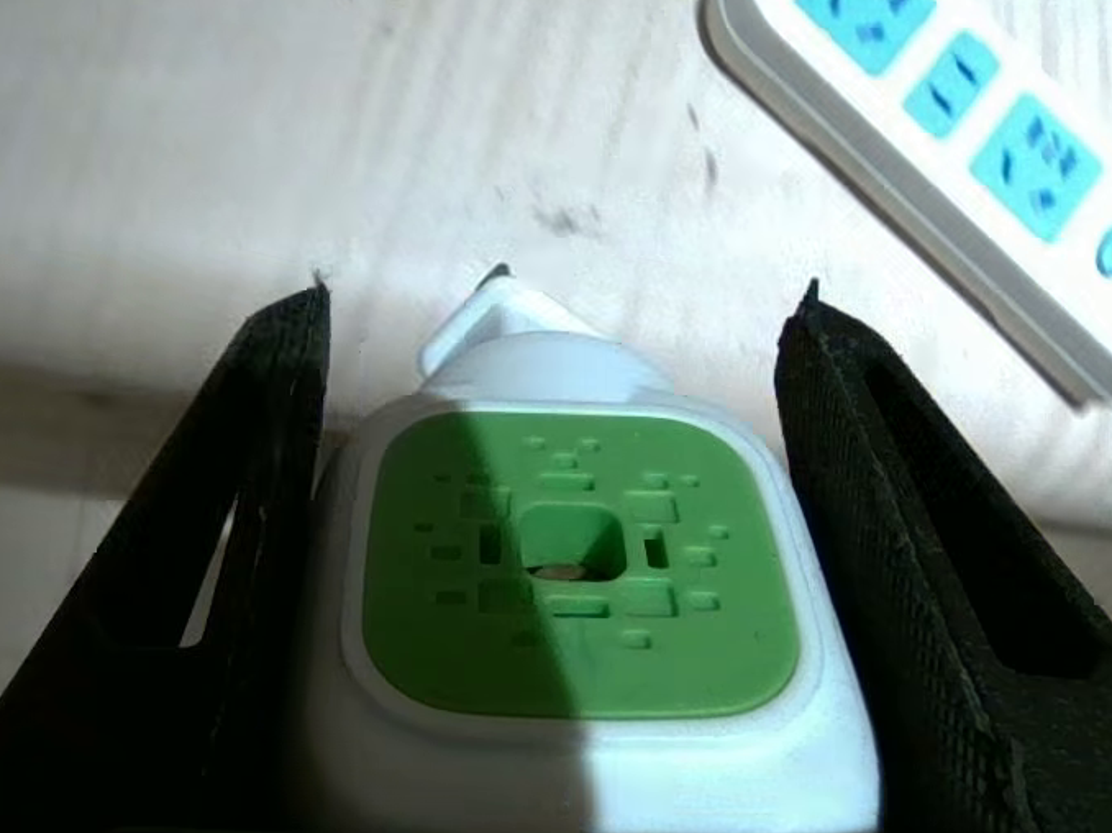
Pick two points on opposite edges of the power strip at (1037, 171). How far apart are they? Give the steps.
Actual size ≈ 5.7 cm
Endpoints: (940, 271), (1092, 115)
Apparent size = √((1092 − 940)² + (271 − 115)²) = 218 px
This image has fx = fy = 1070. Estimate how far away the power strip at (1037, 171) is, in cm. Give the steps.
Depth = focal length × actual size / apparent size = 1070 × 5.7 / 218 = 28.0 cm
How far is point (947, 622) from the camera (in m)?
0.07
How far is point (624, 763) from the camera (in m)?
0.07
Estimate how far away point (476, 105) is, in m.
0.29
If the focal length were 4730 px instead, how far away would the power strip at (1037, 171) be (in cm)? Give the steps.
Depth = focal length × actual size / apparent size = 4730 × 5.7 / 218 = 123.7 cm
